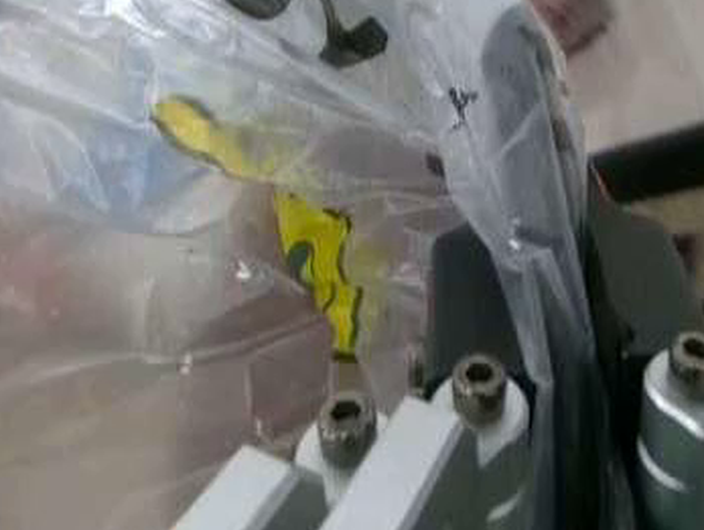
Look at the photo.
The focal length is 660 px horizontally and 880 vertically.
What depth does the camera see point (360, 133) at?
14.3 cm
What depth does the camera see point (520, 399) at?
8.4 cm
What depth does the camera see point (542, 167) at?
9.7 cm
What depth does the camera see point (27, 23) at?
18.9 cm
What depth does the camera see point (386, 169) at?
14.3 cm
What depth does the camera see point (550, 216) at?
9.7 cm
